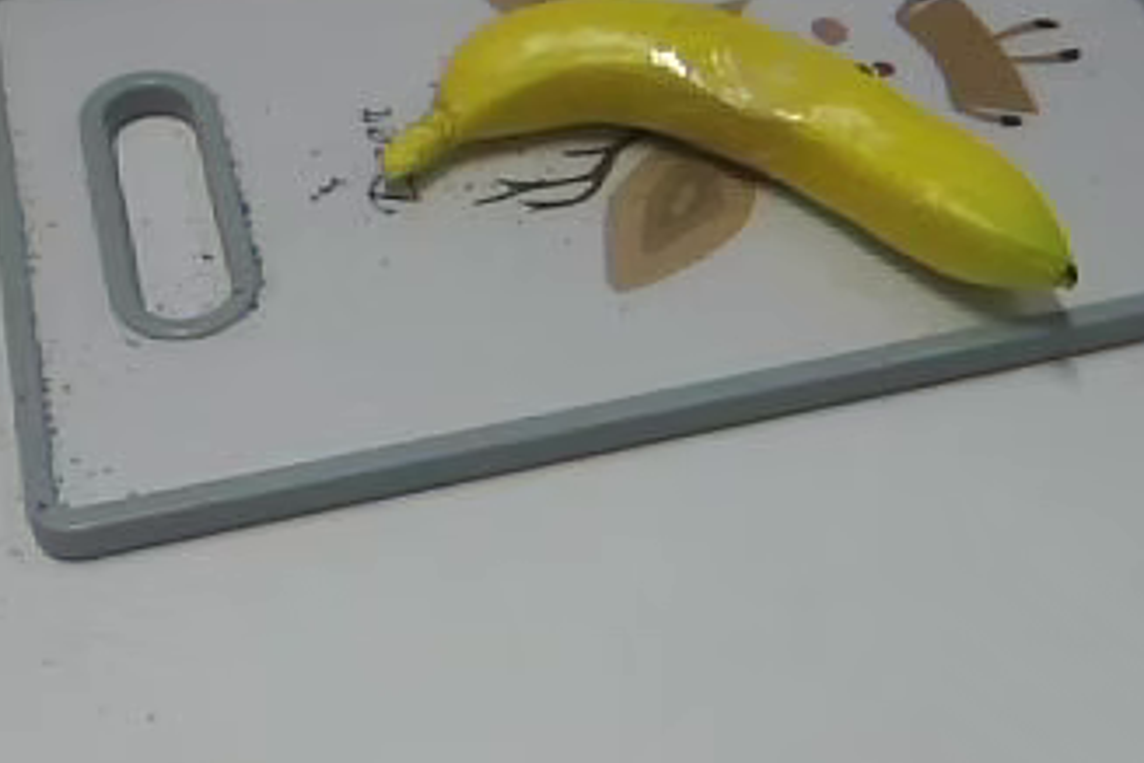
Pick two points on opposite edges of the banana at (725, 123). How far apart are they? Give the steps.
True size ≈ 15.4 cm
Opposite edges: (446, 74), (1028, 178)
Apparent size = √((1028 − 446)² + (178 − 74)²) = 591 px
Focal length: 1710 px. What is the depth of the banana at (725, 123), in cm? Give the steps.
Distance = focal length × true size ÷ apparent size = 1710 × 15.4 ÷ 591 = 44.6 cm
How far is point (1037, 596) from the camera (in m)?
0.389
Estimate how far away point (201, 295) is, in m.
0.446
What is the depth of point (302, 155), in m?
0.478
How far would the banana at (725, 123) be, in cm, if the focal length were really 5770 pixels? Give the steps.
Distance = focal length × true size ÷ apparent size = 5770 × 15.4 ÷ 591 = 150.4 cm
